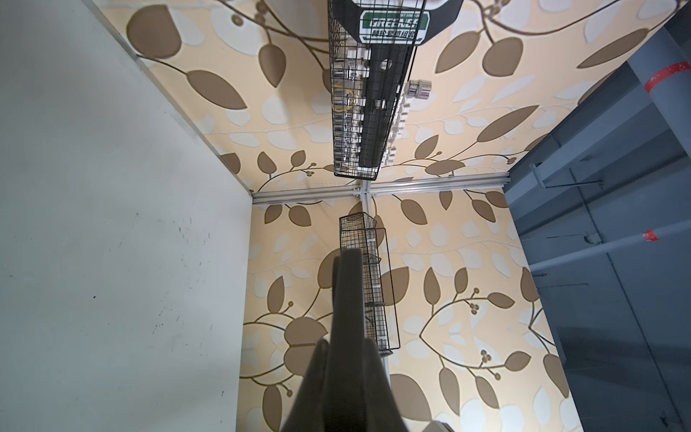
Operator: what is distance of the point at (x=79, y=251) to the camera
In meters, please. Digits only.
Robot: 0.293
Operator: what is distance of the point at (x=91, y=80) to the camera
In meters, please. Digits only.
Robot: 0.322
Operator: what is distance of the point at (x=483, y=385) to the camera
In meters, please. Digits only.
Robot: 0.691
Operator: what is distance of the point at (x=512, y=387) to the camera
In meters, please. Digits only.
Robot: 0.688
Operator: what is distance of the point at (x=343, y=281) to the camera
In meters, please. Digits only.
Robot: 0.089
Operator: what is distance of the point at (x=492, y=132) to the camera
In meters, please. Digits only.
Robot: 0.683
